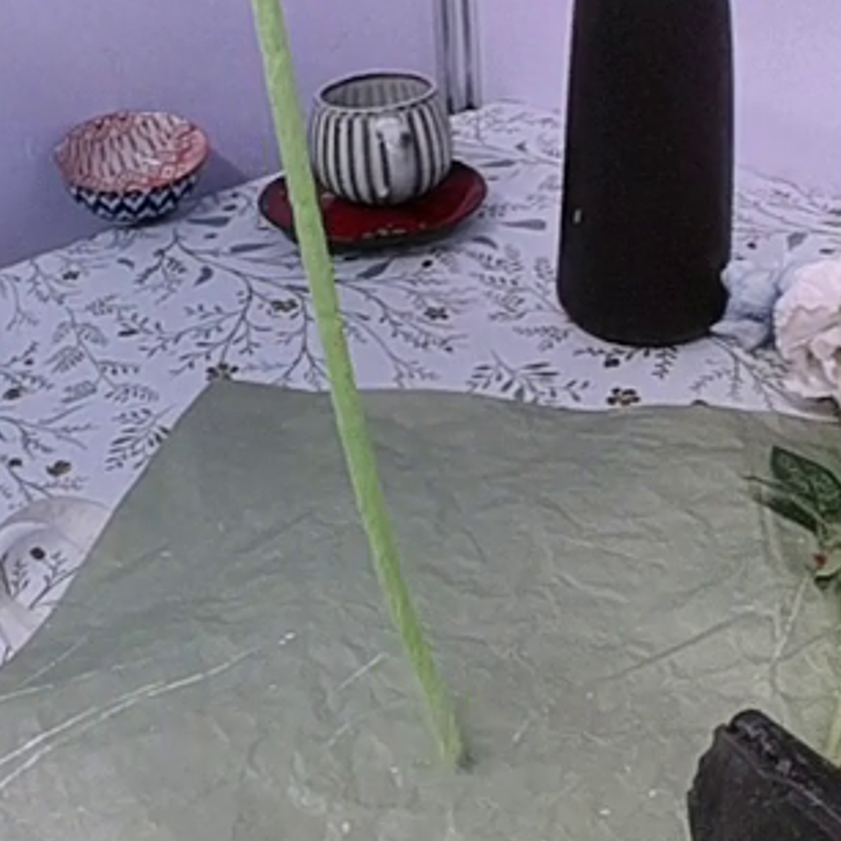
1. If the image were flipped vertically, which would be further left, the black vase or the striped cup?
The striped cup
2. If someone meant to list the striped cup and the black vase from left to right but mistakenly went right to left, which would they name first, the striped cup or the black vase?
The black vase
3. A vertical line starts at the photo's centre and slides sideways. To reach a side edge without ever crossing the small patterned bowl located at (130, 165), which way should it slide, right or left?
Right
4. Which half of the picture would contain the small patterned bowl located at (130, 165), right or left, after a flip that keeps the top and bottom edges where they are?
Right
